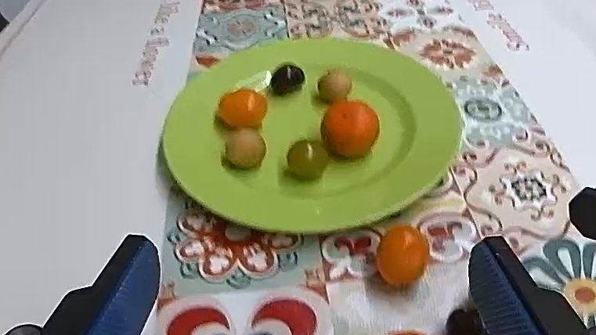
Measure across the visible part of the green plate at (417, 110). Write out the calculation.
Actual size ~ 21.5 cm
Edge pixels: (163, 140), (460, 131)
Size in the image = sqrt((460 - 163)**2 + (140 - 131)**2) = 297 px
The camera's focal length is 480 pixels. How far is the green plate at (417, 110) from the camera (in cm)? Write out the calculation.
Depth = focal length * actual size / size in the image = 480 * 21.5 / 297 = 34.7 cm
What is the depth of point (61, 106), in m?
0.418
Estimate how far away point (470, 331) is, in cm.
21.4
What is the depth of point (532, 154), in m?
0.338
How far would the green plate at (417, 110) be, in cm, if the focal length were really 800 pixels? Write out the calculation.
Depth = focal length * actual size / size in the image = 800 * 21.5 / 297 = 57.9 cm
